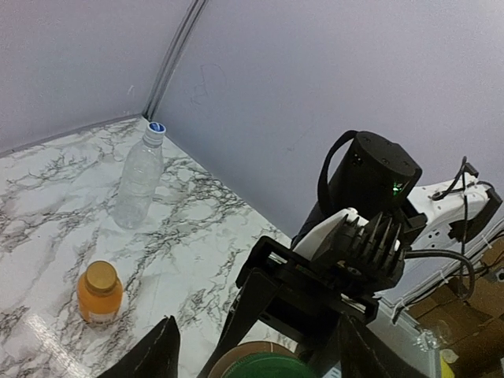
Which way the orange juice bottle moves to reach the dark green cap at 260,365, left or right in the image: right.
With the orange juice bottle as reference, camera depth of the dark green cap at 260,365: closer.
